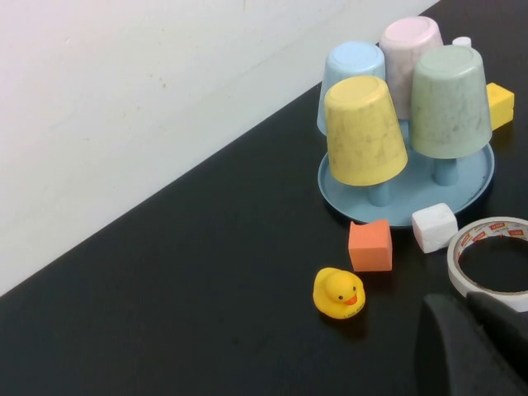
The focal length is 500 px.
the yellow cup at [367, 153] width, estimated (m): 0.070
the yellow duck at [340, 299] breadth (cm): 4.9
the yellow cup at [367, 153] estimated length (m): 0.107
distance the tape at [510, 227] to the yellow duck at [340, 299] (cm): 18.4
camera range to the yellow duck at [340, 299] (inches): 18.3
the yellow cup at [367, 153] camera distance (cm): 48.8
